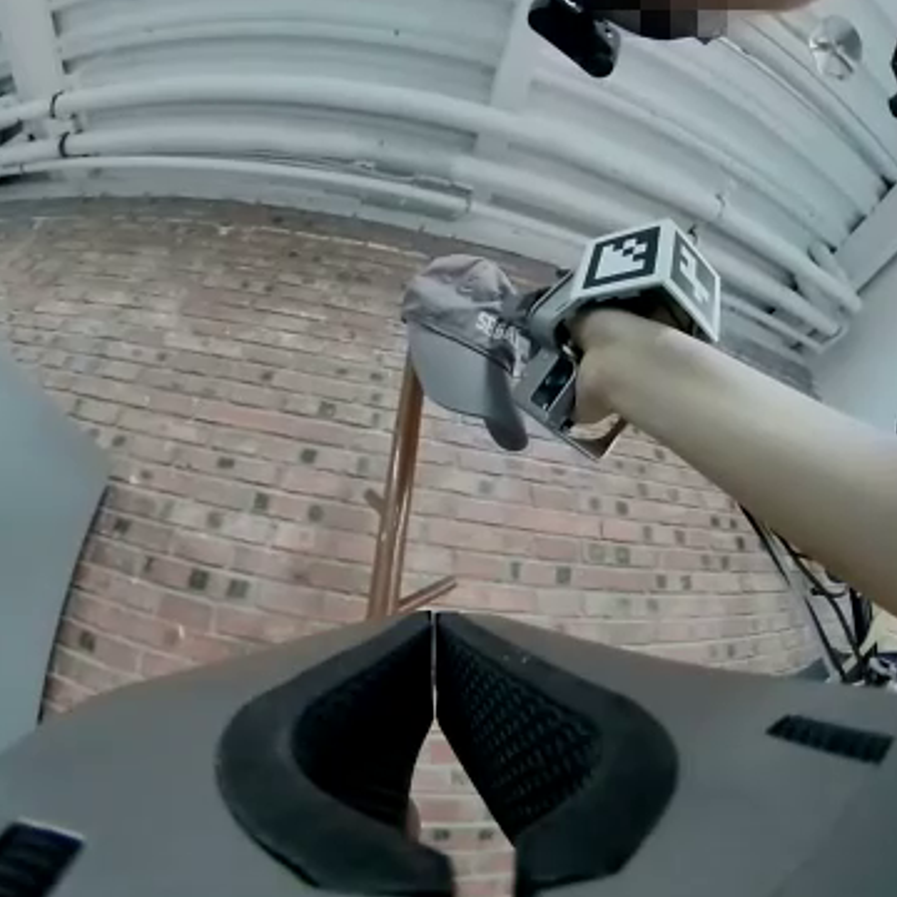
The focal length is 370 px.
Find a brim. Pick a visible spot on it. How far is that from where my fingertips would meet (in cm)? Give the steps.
Where the fingertips would meet: pixel (455, 606), depth ≈ 11.0 cm
Brim: pixel (462, 379), depth ≈ 34.7 cm
Ahead = object depth − fingertip depth = 34.7 − 11.0 = 23.7 cm
Right of the fingertips ≈ 2.3 cm
Down from the fingertips ≈ -10.3 cm
Straight-line distance = √(ahead² + right² + down²) = √(23.7² + 2.3² + (-10.3)²) = 25.9 cm
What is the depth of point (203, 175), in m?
1.095
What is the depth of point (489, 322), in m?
0.365
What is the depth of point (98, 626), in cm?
52.9
